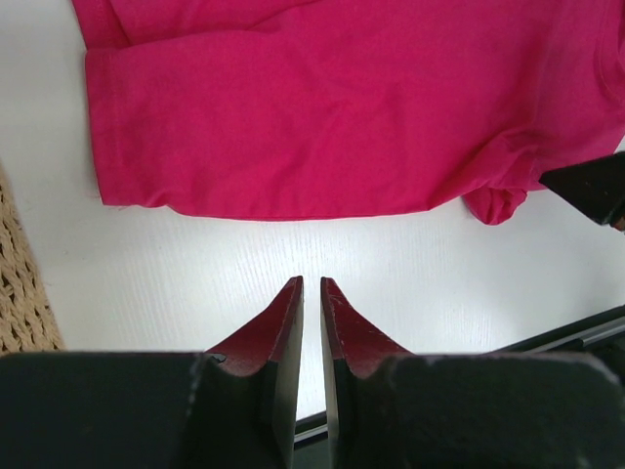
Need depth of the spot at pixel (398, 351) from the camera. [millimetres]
Around 81mm
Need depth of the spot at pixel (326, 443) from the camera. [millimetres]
Around 442mm
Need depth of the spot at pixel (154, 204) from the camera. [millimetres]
Around 311mm
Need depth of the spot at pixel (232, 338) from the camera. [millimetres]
Around 90mm
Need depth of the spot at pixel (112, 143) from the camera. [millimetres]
Around 288mm
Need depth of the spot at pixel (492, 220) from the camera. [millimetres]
Around 409mm
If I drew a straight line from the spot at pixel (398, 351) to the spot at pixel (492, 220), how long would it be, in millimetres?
Around 383mm
